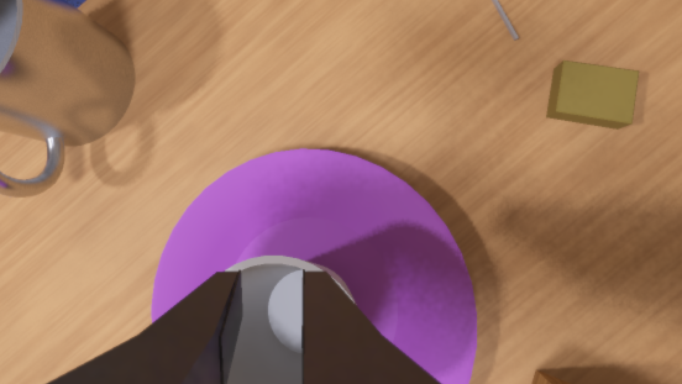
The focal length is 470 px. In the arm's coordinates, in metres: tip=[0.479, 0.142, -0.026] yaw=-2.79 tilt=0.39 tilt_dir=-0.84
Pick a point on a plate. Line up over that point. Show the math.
Plate: at (340, 236)
Where the gripper would land: (306, 269)
Error right in the picture ≈ 0.008 m
Error up in the picture ≈ 0.011 m
Picture right, in the arm's axes = (cos(yaw), sin(yaw)) = (cos(-2.79), sin(-2.79)) = (-0.939, -0.344)
Picture up, in the arm's axes = (-sin(yaw), cos(yaw)) = (0.344, -0.939)
Move = error right × picture right + error up × picture up = 0.008 × (-0.939, -0.344) + 0.011 × (0.344, -0.939) = (-0.004, -0.013) m
New position = tip + move = (0.479, 0.142) + (-0.004, -0.013) = (0.475, 0.129) m
Length of the move = √((-0.004)² + (-0.013)²) = 0.014 m
Lined up before the move (within 0.02 m)? 0.014 < 0.02, so yes
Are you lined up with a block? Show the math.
Block: at (593, 94)
Where the gripper would land: (306, 269)
Error right in the picture ≈ 0.141 m
Error up in the picture ≈ 0.083 m
Picture right, in the arm's axes = (cos(yaw), sin(yaw)) = (cos(-2.79), sin(-2.79)) = (-0.939, -0.344)
Picture up, in the arm's axes = (-sin(yaw), cos(yaw)) = (0.344, -0.939)
Move = error right × picture right + error up × picture up = 0.141 × (-0.939, -0.344) + 0.083 × (0.344, -0.939) = (-0.104, -0.126) m
New position = tip + move = (0.479, 0.142) + (-0.104, -0.126) = (0.375, 0.016) m
Length of the move = √((-0.104)² + (-0.126)²) = 0.163 m
Lined up (within 0.02 m)? 0.163 ≥ 0.02, so no
